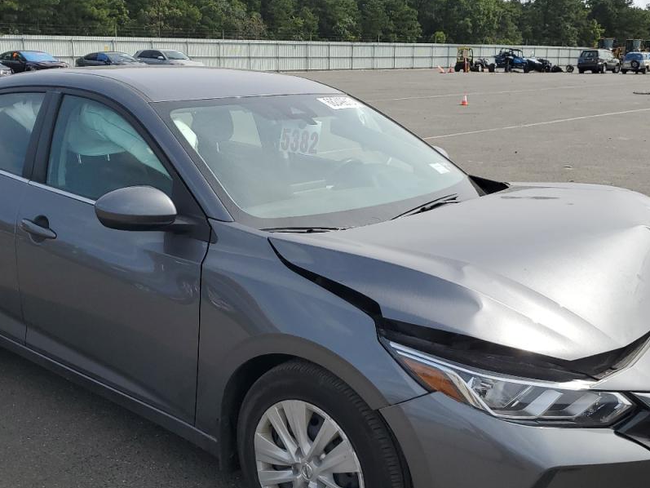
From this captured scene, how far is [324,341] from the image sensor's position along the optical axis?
2.78m

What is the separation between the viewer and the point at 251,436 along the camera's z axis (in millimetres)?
3088

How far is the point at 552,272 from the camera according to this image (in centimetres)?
296

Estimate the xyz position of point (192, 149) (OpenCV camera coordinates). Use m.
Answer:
(-0.54, -0.38, 3.53)

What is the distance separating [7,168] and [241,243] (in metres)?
1.69

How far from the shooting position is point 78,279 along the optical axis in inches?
146

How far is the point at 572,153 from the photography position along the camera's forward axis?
14293mm

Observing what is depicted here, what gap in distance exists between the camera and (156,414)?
138 inches

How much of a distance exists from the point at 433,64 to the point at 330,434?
75670 millimetres

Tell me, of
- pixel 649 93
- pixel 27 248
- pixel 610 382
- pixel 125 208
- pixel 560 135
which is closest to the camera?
pixel 610 382

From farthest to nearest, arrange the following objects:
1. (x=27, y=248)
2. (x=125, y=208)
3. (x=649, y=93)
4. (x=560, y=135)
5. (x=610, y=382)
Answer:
(x=649, y=93) > (x=560, y=135) > (x=27, y=248) > (x=125, y=208) > (x=610, y=382)

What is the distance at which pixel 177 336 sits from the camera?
3316 mm

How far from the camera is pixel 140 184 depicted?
11.8 feet

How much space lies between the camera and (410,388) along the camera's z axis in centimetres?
261

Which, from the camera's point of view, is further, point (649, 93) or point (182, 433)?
point (649, 93)

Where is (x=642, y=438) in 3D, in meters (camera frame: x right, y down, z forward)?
(0.94, 0.58, 2.56)

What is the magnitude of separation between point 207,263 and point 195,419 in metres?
0.62

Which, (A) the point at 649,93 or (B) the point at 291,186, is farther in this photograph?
(A) the point at 649,93

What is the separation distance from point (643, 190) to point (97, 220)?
8544mm

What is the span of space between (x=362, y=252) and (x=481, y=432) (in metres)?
0.77

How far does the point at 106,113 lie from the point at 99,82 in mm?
232

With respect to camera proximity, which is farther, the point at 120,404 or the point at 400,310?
the point at 120,404

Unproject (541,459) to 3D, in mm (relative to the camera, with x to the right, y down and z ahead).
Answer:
(618, 616, 2450)
